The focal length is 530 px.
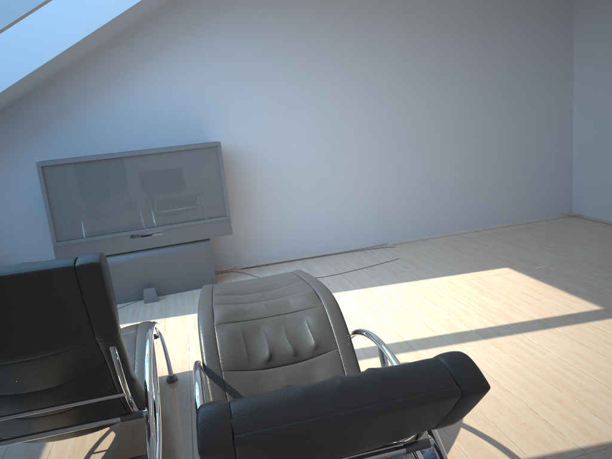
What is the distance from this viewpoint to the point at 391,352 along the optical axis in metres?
2.12

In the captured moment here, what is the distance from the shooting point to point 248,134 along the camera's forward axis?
5.72 meters

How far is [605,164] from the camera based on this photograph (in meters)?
6.21

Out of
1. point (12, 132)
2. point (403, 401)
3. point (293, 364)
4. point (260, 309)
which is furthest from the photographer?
point (12, 132)

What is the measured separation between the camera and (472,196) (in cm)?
648

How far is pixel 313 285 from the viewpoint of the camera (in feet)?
9.45

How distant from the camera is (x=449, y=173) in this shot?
6.36 metres

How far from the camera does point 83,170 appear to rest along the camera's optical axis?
16.2 ft

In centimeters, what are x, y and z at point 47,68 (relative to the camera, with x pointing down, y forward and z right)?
(-144, 475, -232)

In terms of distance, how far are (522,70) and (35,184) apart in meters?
5.58

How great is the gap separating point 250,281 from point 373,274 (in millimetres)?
2368

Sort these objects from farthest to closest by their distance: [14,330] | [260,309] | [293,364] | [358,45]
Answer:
1. [358,45]
2. [260,309]
3. [293,364]
4. [14,330]

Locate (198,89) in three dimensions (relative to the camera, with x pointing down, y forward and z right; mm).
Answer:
(-1460, 5521, -1124)

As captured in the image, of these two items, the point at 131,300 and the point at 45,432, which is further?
the point at 131,300

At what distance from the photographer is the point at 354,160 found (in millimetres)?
6053

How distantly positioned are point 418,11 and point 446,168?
181 centimetres

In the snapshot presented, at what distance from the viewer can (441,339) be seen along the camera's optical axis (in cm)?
370

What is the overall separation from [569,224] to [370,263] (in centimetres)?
267

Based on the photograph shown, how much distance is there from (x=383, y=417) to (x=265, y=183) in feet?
15.4

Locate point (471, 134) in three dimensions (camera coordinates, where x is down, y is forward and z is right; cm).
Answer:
(-114, 633, 197)

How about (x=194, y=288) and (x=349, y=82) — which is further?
(x=349, y=82)

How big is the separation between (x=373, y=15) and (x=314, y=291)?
4.06m

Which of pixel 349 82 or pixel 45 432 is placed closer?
pixel 45 432
